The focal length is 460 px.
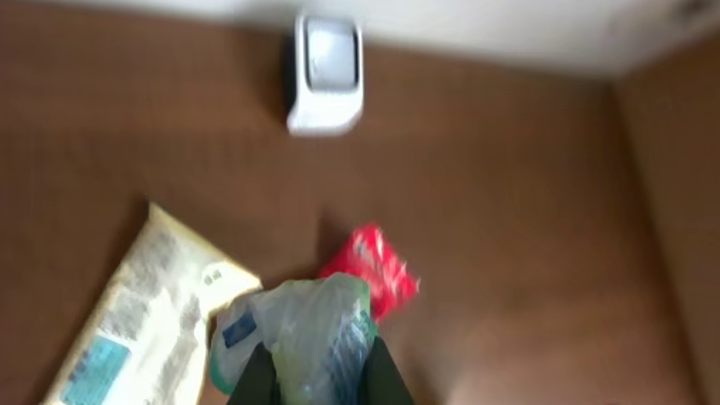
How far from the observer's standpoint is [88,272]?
42.6cm

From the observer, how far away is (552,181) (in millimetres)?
807

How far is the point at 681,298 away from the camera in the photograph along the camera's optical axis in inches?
35.29

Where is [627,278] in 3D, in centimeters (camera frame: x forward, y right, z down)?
(85.0, 47.2, 13.5)

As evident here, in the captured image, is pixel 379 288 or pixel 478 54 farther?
pixel 478 54

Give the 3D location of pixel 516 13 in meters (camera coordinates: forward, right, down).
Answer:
(0.699, 0.231, -0.281)

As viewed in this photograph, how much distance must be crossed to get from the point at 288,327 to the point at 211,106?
1.596ft

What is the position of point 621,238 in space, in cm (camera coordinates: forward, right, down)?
(86.8, 47.2, 6.6)

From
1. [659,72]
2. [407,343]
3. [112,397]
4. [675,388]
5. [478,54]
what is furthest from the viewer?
[659,72]

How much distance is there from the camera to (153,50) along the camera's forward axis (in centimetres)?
50.9

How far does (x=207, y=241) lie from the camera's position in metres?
0.492

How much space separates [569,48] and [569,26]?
9.4 cm

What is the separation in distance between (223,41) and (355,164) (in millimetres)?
227

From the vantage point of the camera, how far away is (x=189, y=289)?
0.420 m

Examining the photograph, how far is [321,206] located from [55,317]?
30.5cm

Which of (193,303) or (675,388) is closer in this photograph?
(193,303)

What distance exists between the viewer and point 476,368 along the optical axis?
63.5 cm

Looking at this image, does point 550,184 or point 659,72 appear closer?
point 550,184

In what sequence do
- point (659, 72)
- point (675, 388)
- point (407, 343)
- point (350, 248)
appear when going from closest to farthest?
1. point (350, 248)
2. point (407, 343)
3. point (675, 388)
4. point (659, 72)

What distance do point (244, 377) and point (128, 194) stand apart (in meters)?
0.448

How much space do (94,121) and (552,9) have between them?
64.5 centimetres

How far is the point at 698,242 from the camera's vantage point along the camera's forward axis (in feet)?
2.849

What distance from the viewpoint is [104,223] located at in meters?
0.443
